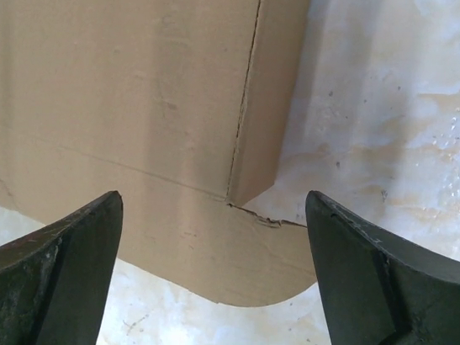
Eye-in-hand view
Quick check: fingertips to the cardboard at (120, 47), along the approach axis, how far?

3.5 in

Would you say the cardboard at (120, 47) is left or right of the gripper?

left

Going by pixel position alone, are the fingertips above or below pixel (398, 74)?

below

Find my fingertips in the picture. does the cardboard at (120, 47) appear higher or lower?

higher

